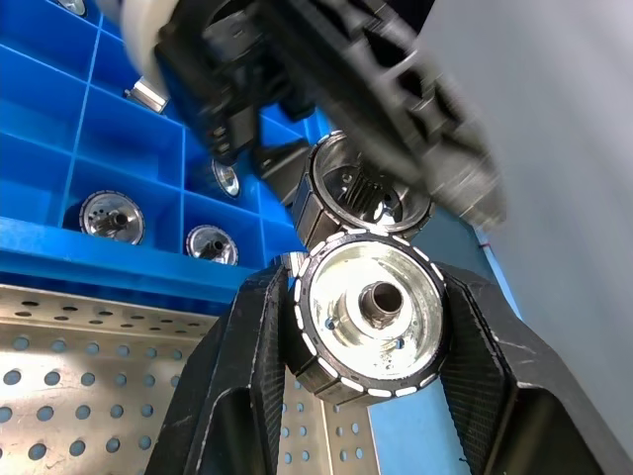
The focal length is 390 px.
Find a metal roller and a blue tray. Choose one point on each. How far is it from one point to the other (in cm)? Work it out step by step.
Metal roller: at (366, 331), depth ≈ 7.8 cm
Blue tray: at (126, 145), depth ≈ 24.5 cm
Gap across the image ≈ 15.1 cm
Depth gap = 24.5 - 7.8 = 16.7 cm
Straight-line distance = √(gap across the image² + depth gap²) = √(15.1² + 16.7²) = 22.5 cm
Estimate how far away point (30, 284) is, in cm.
15.5
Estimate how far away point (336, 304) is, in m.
0.083
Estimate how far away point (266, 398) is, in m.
0.064
